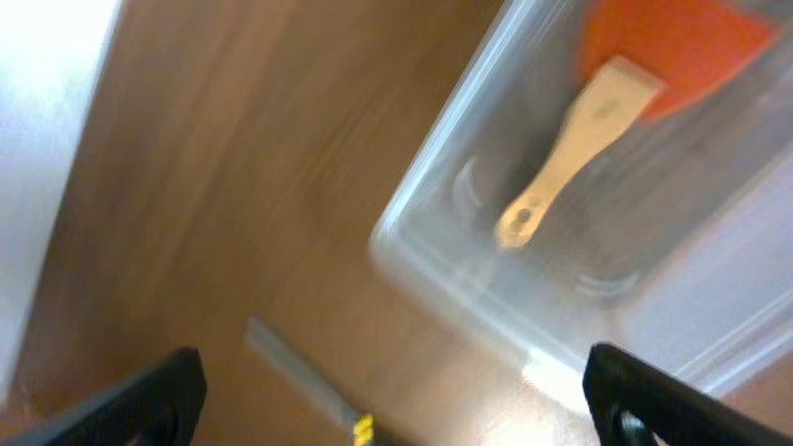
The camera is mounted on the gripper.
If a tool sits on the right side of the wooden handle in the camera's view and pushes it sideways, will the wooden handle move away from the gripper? no
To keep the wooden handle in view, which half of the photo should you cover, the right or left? left
